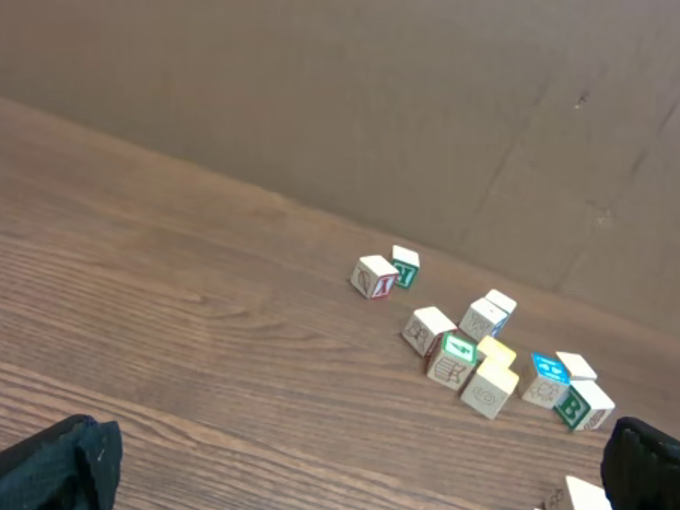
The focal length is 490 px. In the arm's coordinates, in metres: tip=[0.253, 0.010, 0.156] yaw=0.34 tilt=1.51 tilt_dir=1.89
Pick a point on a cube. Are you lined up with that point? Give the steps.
Cube: at (584, 408)
Going straight down, the gripper lands: below the image
Offset right in the image ≈ 0.264 m
Offset up in the image ≈ 0.227 m
Image right, in the arm's axes = (cos(yaw), sin(yaw)) = (cos(0.34), sin(0.34)) = (0.943, 0.333)
Image up, in the arm's axes = (-sin(yaw), cos(yaw)) = (-0.333, 0.943)
Move = offset right * image right + offset up * image up = 0.264 * (0.943, 0.333) + 0.227 * (-0.333, 0.943) = (0.173, 0.302) m
Goal = tip + move = (0.253, 0.010) + (0.173, 0.302) = (0.426, 0.312) m
Length of the move = sqrt(0.173^2 + 0.302^2) = 0.348 m
Lined up (within 0.02 m)? 0.348 >= 0.02, so no
